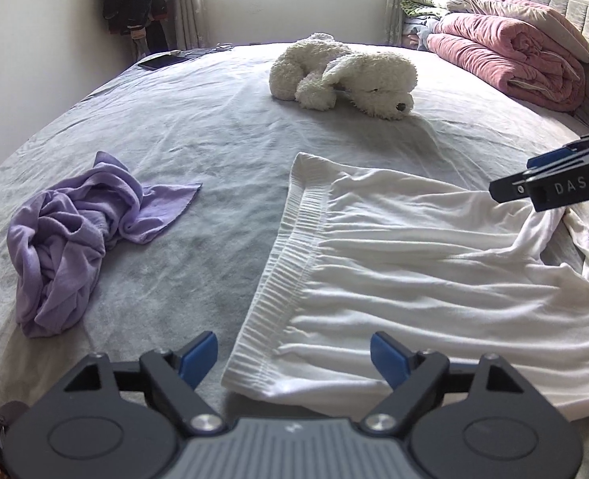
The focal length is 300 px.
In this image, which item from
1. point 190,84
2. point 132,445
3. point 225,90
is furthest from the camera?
point 190,84

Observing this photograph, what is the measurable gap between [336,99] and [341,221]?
0.342 m

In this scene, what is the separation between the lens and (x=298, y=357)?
0.563ft

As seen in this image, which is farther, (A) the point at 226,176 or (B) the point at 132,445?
(A) the point at 226,176

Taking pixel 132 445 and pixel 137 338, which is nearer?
pixel 132 445

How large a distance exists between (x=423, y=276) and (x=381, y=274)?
0.108 feet

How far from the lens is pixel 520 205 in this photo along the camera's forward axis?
0.854 feet

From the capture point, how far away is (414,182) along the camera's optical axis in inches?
11.00

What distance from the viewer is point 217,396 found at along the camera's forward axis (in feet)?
0.502

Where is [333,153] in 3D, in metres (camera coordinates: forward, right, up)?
(0.351, 0.047, 0.105)

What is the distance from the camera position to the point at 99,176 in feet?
0.777

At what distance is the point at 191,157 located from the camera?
0.355m

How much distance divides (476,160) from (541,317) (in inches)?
10.25

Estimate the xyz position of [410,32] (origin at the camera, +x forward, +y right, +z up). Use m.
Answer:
(1.626, 0.816, 1.495)

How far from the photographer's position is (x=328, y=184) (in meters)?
0.282

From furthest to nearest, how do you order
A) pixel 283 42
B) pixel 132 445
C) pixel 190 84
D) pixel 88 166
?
pixel 283 42, pixel 190 84, pixel 88 166, pixel 132 445

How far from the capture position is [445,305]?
18.3 centimetres

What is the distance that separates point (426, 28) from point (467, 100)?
1.369m

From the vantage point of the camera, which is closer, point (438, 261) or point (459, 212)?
point (438, 261)

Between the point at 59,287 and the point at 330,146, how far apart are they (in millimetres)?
329

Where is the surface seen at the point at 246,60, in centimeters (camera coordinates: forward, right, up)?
(88.0, -16.2, 61.9)

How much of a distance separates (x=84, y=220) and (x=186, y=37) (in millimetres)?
2454

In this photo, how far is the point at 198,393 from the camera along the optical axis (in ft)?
0.505
